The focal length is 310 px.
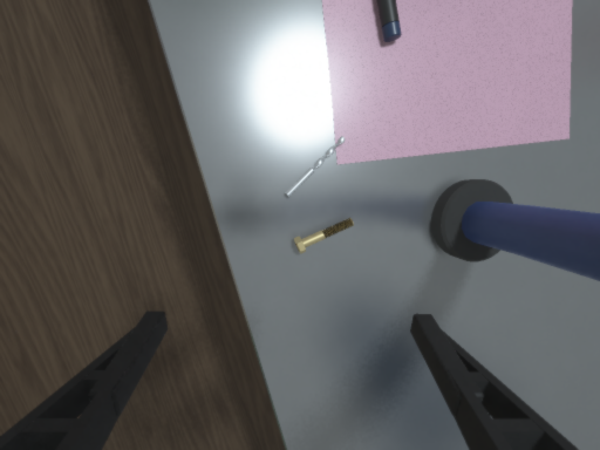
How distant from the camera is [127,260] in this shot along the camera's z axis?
89.2 cm

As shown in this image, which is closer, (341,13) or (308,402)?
(341,13)

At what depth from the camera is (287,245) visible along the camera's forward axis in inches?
12.84

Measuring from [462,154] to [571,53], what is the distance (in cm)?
16.9

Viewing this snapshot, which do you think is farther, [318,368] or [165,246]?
[165,246]

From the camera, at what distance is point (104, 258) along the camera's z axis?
0.882m

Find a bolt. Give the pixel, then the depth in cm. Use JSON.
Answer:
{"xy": [321, 234], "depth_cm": 31.8}

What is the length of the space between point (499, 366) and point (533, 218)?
0.782 feet

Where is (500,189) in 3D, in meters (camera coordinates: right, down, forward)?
(0.215, -0.038, 0.336)

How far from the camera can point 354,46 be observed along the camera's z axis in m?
0.309

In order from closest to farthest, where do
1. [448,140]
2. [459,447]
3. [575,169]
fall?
[448,140], [575,169], [459,447]

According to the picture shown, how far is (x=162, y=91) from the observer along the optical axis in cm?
84.9

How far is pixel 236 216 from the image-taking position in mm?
313

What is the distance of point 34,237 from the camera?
2.771 feet

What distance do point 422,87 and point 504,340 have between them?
0.318m

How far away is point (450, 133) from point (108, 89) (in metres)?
0.864

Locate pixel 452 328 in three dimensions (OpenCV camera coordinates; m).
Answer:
(0.182, 0.123, 0.374)

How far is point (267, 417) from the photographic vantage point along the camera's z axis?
40.66 inches
